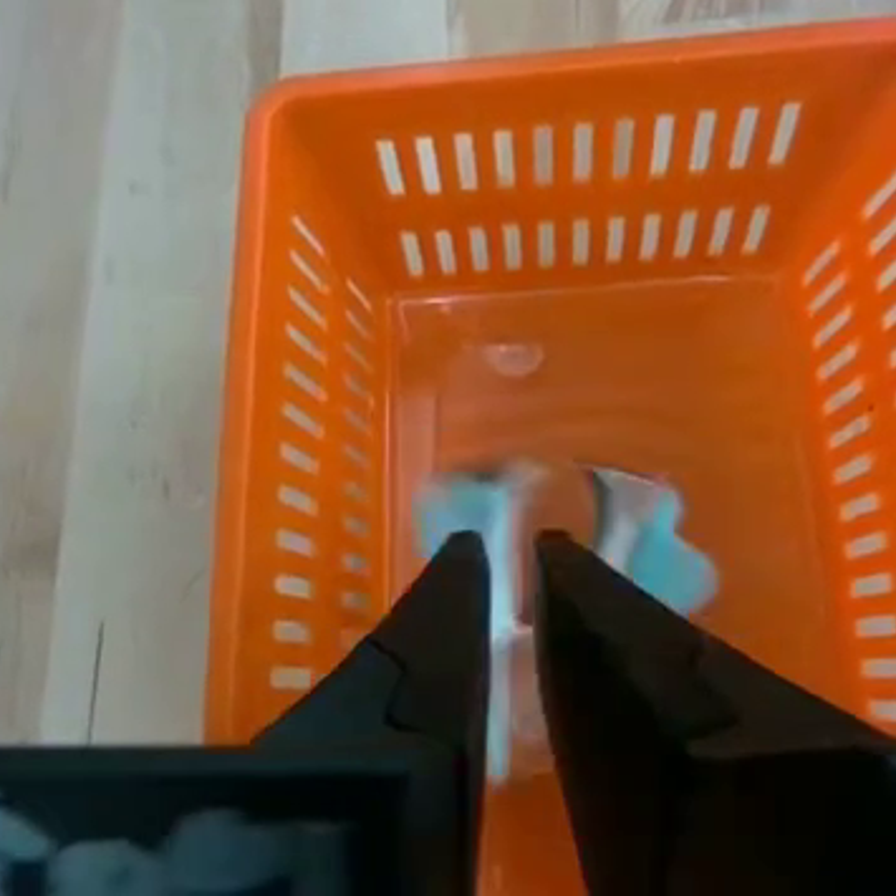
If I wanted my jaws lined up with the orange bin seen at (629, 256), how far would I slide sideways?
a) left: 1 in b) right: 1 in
b
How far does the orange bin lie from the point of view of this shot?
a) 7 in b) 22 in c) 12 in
a
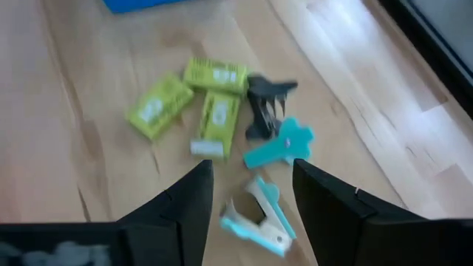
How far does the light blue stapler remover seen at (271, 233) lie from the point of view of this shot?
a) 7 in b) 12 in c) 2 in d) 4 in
a
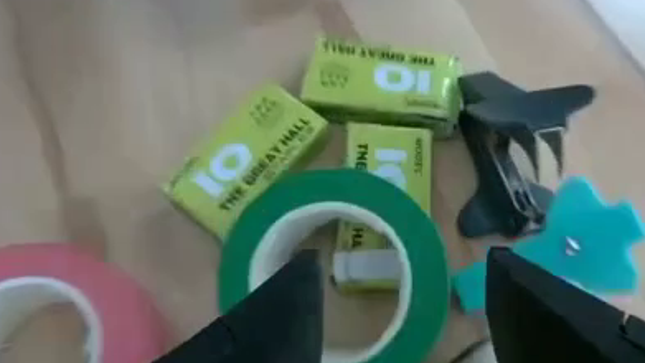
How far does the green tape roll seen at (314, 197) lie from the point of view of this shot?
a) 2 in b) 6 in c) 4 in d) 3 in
b
